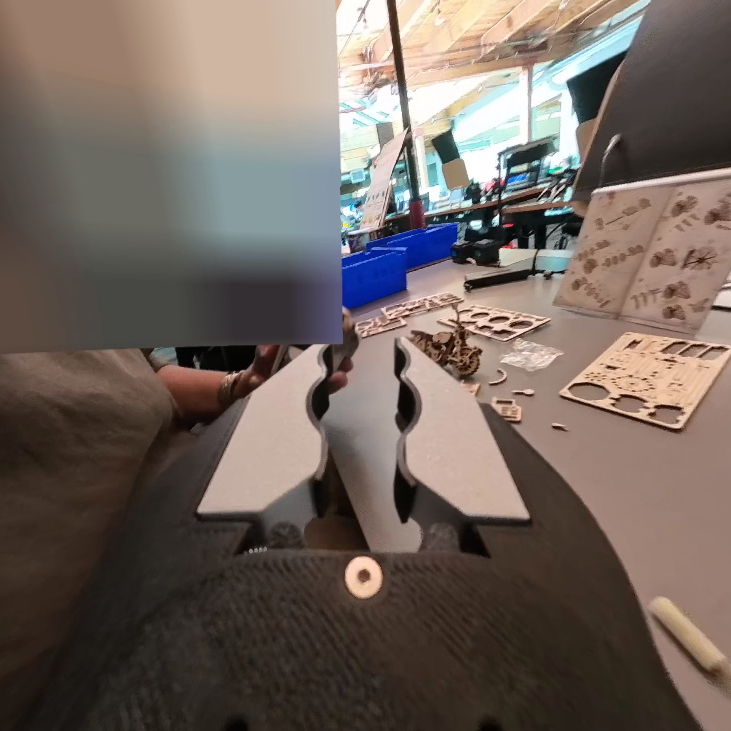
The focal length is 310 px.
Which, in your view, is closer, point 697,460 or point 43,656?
point 43,656

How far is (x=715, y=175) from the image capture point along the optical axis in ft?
1.141

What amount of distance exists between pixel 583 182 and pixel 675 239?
0.189 metres

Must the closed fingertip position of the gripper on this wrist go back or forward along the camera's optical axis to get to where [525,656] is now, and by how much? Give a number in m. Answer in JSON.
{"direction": "back", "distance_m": 0.111}

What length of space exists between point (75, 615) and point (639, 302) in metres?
0.597

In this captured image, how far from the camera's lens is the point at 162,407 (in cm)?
27.9

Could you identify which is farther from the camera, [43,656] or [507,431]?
[43,656]

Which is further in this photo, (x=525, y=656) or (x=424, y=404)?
(x=424, y=404)

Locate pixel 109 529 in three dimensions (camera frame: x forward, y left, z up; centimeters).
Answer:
(18.5, 15.4, -9.9)

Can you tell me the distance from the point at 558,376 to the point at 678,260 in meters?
0.212

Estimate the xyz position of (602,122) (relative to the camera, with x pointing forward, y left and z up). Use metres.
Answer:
(0.473, -0.365, 0.374)

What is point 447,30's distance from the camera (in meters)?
4.722

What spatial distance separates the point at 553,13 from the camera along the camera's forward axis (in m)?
4.774

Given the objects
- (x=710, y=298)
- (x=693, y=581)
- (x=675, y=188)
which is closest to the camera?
(x=693, y=581)

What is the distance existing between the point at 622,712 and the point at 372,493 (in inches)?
9.18

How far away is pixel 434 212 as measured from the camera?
122.73 inches

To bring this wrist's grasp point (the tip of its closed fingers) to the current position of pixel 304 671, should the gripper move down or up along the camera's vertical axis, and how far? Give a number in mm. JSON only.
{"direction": "down", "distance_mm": 55}

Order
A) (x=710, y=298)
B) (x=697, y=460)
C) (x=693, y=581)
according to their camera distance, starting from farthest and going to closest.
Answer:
(x=710, y=298), (x=697, y=460), (x=693, y=581)

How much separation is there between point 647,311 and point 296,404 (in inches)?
19.39

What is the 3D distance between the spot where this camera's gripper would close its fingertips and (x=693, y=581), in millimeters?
215

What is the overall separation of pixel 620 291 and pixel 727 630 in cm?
39.8

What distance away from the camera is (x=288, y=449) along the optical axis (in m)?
0.077

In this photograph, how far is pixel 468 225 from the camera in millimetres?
3507

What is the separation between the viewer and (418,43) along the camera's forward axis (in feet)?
15.784

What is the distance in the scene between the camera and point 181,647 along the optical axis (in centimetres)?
4.3

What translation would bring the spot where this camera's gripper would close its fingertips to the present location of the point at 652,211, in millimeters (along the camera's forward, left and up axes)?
(237, -364, 181)

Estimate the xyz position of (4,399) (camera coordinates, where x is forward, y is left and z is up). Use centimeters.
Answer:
(16.1, 18.9, -1.8)
